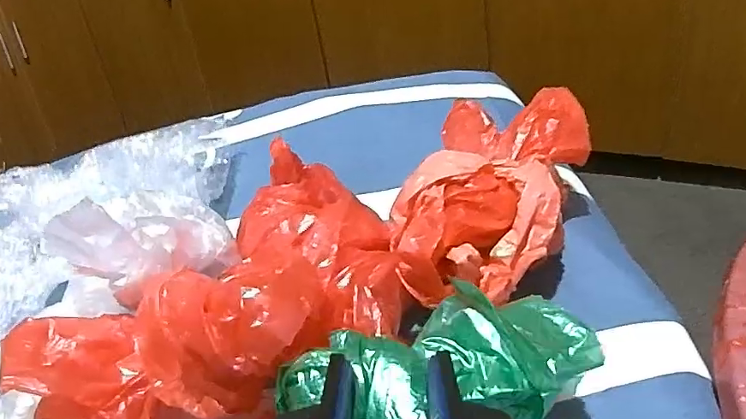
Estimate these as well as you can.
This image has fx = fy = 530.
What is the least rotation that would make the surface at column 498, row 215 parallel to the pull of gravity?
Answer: 42°.
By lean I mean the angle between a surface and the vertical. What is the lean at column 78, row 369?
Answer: 45°.
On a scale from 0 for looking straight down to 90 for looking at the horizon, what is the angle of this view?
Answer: 54°.
